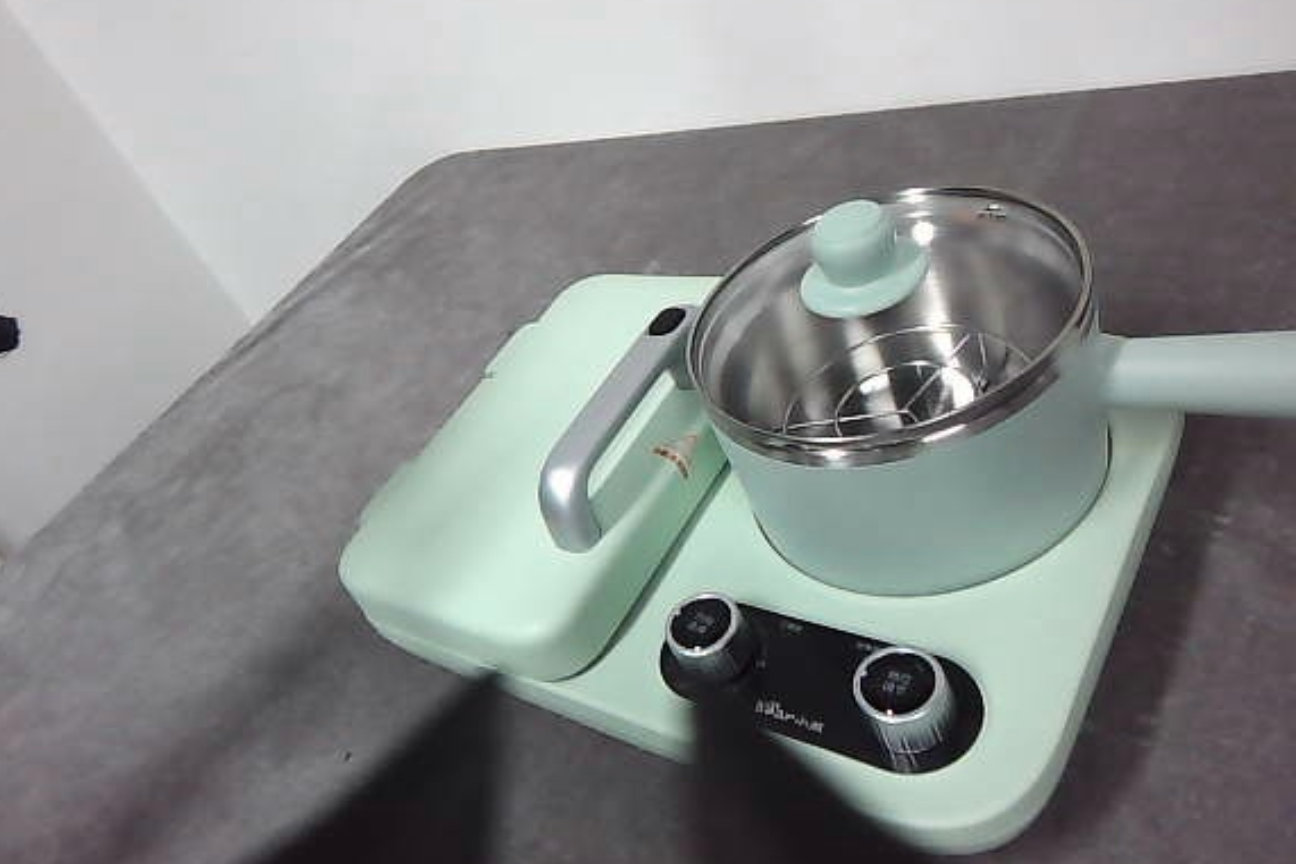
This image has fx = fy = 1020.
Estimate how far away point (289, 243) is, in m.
1.45
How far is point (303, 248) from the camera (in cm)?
143.2
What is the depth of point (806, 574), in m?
0.44
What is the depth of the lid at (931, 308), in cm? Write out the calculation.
Real size: about 15.3 cm
Opposite edges: (704, 393), (1085, 252)
Apparent size = sqrt((1085 - 704)^2 + (393 - 252)^2) = 406 px
Distance = focal length * real size / apparent size = 1020 * 15.3 / 406 = 38.4 cm
